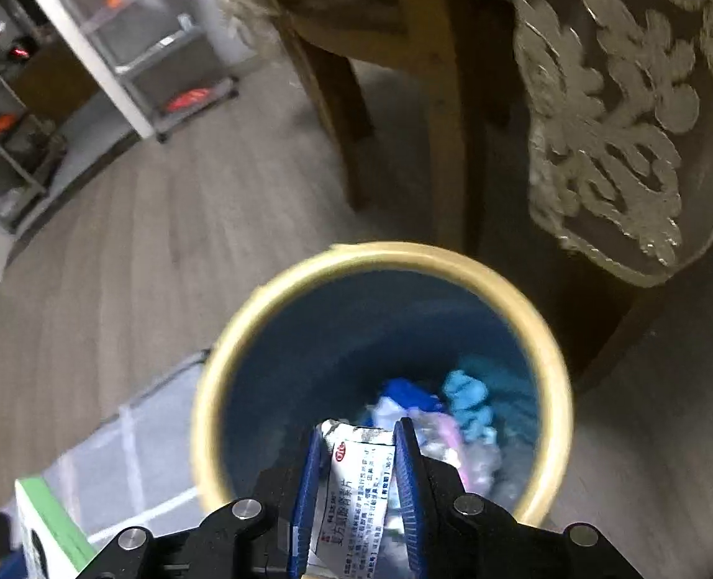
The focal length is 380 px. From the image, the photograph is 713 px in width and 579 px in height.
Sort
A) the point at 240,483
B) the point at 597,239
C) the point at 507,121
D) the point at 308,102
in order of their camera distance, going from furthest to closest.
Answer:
1. the point at 308,102
2. the point at 507,121
3. the point at 240,483
4. the point at 597,239

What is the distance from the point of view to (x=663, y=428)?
36.3 centimetres

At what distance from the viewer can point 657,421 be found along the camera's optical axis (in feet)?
1.219

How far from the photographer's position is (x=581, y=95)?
125mm

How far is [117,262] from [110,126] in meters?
1.400

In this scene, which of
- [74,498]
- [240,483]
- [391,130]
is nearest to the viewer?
[240,483]

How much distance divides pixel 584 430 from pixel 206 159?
1.094 metres

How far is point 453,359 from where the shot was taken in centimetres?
38.1

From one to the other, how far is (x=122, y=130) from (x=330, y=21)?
1776mm

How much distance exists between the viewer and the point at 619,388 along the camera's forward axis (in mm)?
414

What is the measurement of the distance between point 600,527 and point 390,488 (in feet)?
1.391

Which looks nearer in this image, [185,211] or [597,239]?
[597,239]

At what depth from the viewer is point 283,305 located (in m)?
0.304

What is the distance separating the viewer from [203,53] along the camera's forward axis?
113.3 cm

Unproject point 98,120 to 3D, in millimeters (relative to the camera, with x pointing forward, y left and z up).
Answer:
(1961, 1707, 1206)

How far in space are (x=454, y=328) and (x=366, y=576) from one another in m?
0.252

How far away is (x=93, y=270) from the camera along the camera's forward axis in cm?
92.2

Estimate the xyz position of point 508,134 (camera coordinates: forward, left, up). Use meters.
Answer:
(0.731, -0.320, 0.342)

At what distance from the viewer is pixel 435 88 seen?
0.244 m

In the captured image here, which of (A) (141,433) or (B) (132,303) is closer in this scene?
(A) (141,433)

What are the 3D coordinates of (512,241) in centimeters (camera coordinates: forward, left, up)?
(58.9, -25.3, 8.4)

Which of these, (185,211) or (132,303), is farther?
(185,211)

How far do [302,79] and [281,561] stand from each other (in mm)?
843
